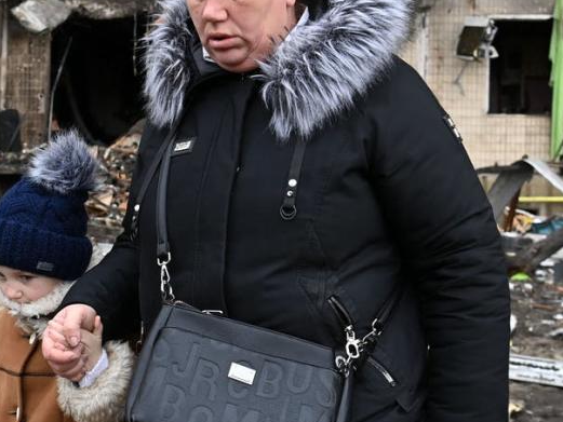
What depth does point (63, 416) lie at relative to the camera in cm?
239

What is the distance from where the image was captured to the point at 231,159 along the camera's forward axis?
1.83m

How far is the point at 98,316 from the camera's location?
209cm

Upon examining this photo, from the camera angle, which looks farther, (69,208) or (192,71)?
(69,208)

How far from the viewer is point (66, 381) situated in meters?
2.13

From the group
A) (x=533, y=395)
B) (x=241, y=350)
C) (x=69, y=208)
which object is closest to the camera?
(x=241, y=350)

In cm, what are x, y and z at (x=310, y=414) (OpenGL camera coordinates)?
(5, -37, -169)

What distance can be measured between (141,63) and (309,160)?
80cm

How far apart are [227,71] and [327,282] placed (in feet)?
1.65

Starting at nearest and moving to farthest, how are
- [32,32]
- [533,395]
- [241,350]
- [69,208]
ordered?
[241,350], [69,208], [533,395], [32,32]

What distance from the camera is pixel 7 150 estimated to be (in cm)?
1638

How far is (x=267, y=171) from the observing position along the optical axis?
70.7 inches

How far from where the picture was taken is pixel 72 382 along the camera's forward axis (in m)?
2.11

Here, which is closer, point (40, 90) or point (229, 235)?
point (229, 235)

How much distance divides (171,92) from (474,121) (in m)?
14.6

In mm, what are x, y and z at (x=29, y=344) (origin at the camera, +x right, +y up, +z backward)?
(-667, -352, -2450)

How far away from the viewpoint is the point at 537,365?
7222mm

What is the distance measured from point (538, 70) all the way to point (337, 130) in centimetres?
1641

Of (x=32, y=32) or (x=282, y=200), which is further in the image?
(x=32, y=32)

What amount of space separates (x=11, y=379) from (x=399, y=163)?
50.5 inches

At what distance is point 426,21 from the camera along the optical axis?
51.9 ft

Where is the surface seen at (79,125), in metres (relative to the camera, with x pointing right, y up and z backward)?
(-4.01, 1.70, -18.05)

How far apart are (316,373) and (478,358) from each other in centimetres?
32
